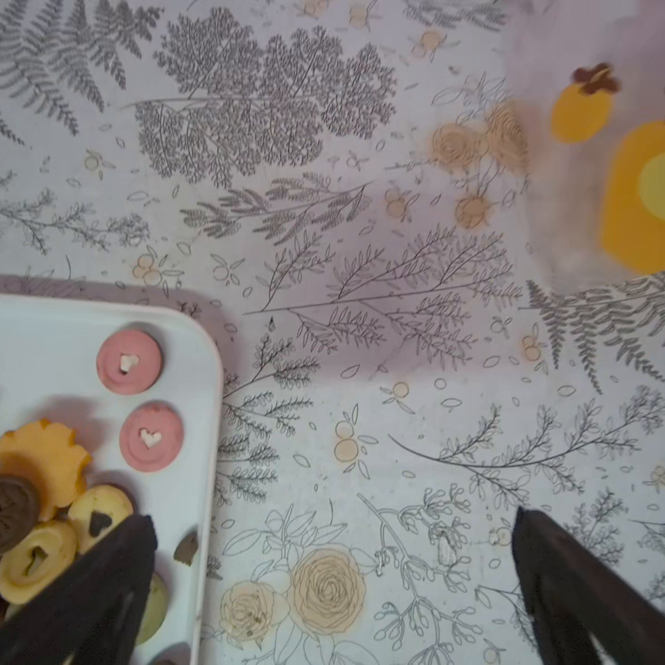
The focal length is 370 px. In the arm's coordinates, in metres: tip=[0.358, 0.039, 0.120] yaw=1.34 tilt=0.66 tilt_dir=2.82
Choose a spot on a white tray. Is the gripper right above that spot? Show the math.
White tray: at (8, 352)
Going straight down, the gripper lands at: (319, 468)
Gap right in the image ≈ -0.164 m
Gap up in the image ≈ 0.055 m
Image right, in the arm's axes = (cos(yaw), sin(yaw)) = (cos(1.34), sin(1.34)) = (0.229, 0.973)
Image up, in the arm's axes = (-sin(yaw), cos(yaw)) = (-0.973, 0.229)
Move = gap right * image right + gap up * image up = -0.164 * (0.229, 0.973) + 0.055 * (-0.973, 0.229) = (-0.091, -0.147) m
New position = tip + move = (0.358, 0.039) + (-0.091, -0.147) = (0.267, -0.108) m
Distance to move = sqrt((-0.091)^2 + (-0.147)^2) = 0.173 m
Lined up (within 0.02 m)? 0.173 >= 0.02, so no
